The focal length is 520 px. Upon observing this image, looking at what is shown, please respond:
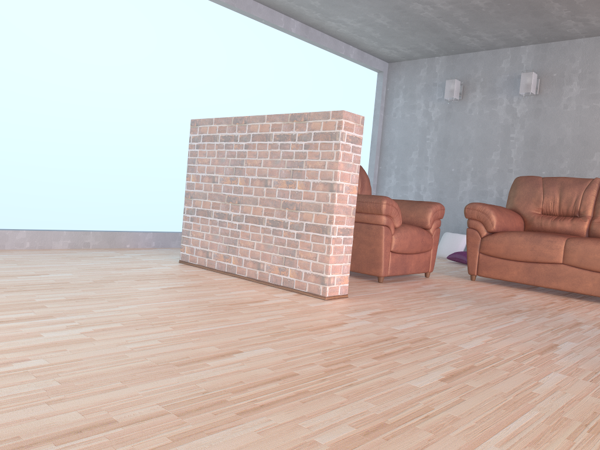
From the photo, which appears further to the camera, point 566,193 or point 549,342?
point 566,193

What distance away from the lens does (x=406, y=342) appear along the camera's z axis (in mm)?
2150

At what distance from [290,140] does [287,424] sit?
2.10 metres

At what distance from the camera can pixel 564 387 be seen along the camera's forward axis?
1.75 meters

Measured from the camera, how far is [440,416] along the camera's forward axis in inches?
55.4

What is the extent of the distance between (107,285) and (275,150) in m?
1.25

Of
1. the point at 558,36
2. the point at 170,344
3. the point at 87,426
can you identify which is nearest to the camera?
the point at 87,426

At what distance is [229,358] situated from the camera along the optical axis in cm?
173

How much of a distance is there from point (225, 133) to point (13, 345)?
2155 millimetres

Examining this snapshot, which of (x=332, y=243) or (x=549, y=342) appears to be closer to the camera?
(x=549, y=342)

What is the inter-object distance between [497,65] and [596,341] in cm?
432

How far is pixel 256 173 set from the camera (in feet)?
10.9

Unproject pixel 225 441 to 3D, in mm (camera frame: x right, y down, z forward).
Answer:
(-166, 481, 1155)

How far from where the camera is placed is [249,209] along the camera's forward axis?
334 cm

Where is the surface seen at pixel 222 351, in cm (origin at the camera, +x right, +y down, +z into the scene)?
(-27, 44, 181)

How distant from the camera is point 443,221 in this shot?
20.9 ft

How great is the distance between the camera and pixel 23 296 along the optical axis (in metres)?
2.34

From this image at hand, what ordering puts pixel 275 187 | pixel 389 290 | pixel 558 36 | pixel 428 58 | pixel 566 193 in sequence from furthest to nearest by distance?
1. pixel 428 58
2. pixel 558 36
3. pixel 566 193
4. pixel 389 290
5. pixel 275 187

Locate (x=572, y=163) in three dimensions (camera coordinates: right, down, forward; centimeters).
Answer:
(284, -64, 542)

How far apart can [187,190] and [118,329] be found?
196 cm

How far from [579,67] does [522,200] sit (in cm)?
178

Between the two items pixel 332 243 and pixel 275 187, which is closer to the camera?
pixel 332 243

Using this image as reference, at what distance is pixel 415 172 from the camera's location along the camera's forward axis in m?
6.66
